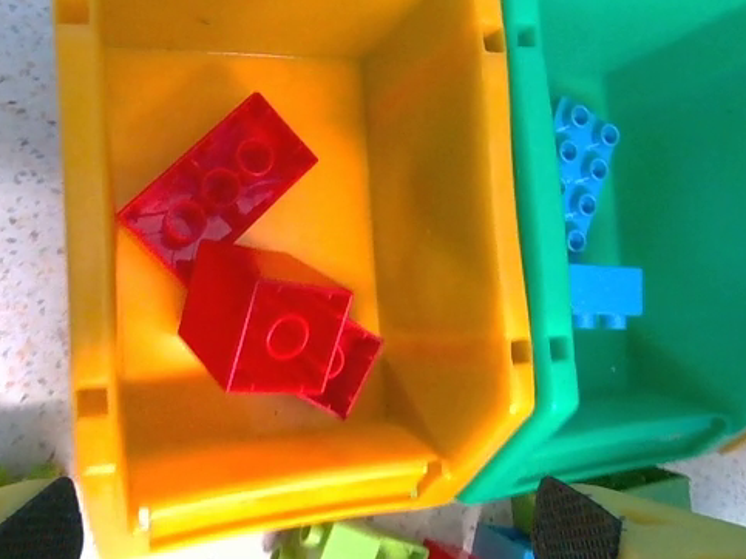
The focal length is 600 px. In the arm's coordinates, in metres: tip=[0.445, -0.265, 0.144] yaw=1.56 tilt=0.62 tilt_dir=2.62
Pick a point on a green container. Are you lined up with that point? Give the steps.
Green container: pixel (717, 247)
Spot straight below the gripper: (192, 408)
Gap right in the image ≈ 0.192 m
Gap up in the image ≈ 0.060 m
Image right, in the arm's axes = (cos(yaw), sin(yaw)) = (cos(1.56), sin(1.56)) = (0.011, 1.000)
Image up, in the arm's axes = (-sin(yaw), cos(yaw)) = (-1.000, 0.011)
Move = gap right · image right + gap up · image up = 0.192 · (0.011, 1.000) + 0.060 · (-1.000, 0.011) = (-0.058, 0.193) m
Target = tip + move = (0.445, -0.265) + (-0.058, 0.193) = (0.387, -0.072) m
Distance to move = √((-0.058)² + 0.193²) = 0.202 m
Lined up (within 0.02 m)? 0.202 ≥ 0.02, so no
